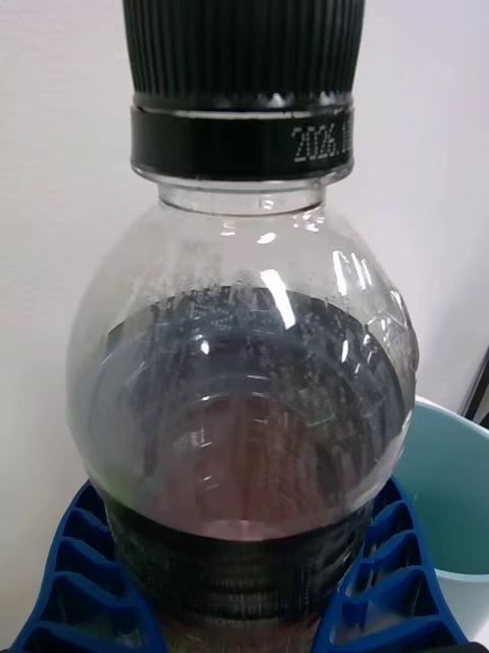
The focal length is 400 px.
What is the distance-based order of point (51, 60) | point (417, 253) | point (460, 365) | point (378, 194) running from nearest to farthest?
point (51, 60) < point (378, 194) < point (417, 253) < point (460, 365)

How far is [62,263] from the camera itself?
0.201 metres

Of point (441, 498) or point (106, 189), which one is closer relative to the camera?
point (106, 189)

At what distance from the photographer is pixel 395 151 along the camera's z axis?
1.275ft

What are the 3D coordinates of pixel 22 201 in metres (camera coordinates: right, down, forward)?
(-0.100, -0.058, 0.181)

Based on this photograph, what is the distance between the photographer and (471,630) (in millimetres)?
261

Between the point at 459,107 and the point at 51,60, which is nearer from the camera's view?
the point at 51,60

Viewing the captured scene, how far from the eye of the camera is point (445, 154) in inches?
18.17

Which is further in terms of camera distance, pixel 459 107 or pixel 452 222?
pixel 452 222

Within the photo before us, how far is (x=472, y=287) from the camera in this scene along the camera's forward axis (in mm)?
682

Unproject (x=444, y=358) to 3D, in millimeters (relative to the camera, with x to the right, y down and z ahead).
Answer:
(384, 57, 758)

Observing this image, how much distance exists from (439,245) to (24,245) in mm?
529

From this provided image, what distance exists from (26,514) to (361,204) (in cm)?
37.0

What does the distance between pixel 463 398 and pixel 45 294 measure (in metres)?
1.008

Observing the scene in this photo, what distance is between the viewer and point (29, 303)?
0.655 ft

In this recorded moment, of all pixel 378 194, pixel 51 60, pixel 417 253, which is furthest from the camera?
pixel 417 253

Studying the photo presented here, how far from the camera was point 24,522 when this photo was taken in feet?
0.834

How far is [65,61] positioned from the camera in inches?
6.71

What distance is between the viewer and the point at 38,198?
18.3 centimetres

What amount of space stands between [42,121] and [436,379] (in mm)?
798

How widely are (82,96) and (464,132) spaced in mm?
462

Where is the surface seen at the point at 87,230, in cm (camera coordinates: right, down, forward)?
(-7.9, -5.0, 20.3)

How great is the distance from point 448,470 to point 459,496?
0.022 metres
